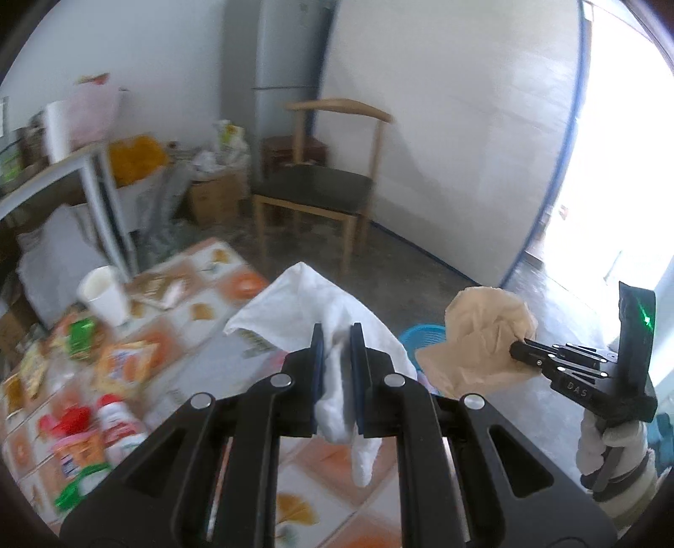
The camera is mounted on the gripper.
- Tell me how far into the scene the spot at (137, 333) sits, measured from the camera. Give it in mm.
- Approximately 307 millimeters
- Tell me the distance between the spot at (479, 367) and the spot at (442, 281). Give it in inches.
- Approximately 41.9 inches
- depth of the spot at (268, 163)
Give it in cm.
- Approximately 127.8 centimeters
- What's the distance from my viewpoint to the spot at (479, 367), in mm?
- Approximately 203 millimeters
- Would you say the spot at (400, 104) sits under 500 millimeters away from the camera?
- Nope
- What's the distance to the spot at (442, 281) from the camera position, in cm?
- Approximately 119.9 centimeters
